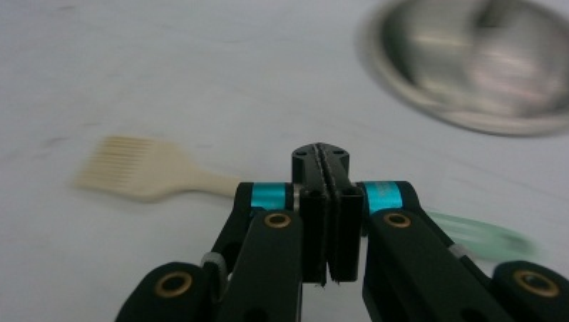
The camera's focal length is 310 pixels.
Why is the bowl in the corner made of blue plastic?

The bowl isn't blue plastic; it looks like shiny silver metal.

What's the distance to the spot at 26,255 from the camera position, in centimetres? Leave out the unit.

13.1

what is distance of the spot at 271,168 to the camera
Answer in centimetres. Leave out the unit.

15.3

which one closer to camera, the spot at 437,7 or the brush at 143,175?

brush at 143,175

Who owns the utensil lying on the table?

Can't tell from the photo.

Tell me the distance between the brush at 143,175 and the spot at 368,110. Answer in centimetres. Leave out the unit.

12.3

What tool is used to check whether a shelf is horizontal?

A spirit level

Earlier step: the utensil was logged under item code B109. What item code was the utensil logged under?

B109

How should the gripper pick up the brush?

Close gently around the middle of its handle and keep clear of the soft bristles.

